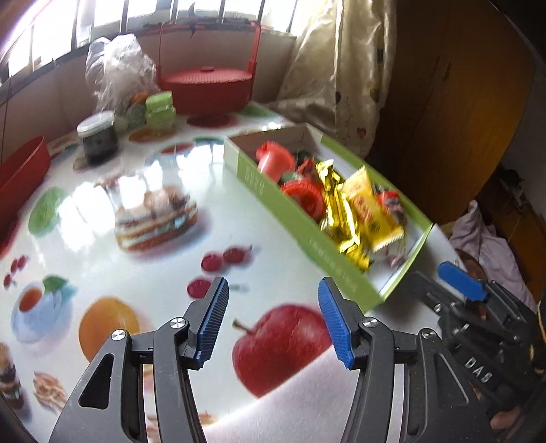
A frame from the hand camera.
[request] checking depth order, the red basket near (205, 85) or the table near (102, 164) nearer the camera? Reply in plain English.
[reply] Of the red basket near (205, 85) and the table near (102, 164), the lower depth value goes to the table.
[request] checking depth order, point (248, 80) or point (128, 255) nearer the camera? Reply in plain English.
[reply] Of point (248, 80) and point (128, 255), the lower depth value goes to point (128, 255).
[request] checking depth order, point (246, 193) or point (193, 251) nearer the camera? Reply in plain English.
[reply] Of point (246, 193) and point (193, 251), the lower depth value goes to point (193, 251).
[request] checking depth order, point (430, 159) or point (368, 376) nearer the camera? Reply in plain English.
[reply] Of point (430, 159) and point (368, 376), the lower depth value goes to point (368, 376).
